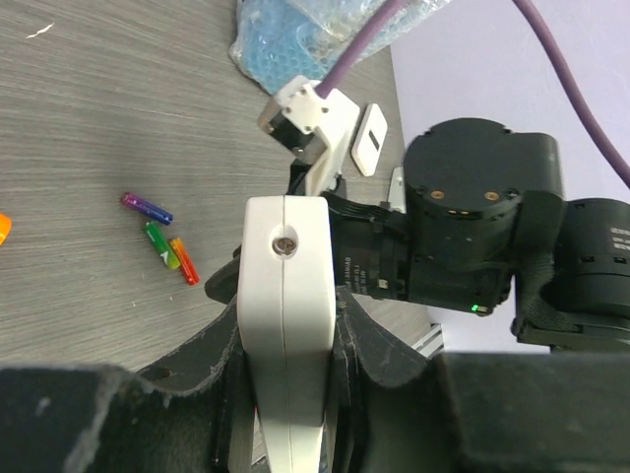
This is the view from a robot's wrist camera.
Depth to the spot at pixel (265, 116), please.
22.8 centimetres
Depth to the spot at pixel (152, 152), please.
35.1 centimetres
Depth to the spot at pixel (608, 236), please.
22.7 centimetres
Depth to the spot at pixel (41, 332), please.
26.5 centimetres
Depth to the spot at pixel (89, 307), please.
29.2 centimetres
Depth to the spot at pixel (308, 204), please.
9.9 centimetres
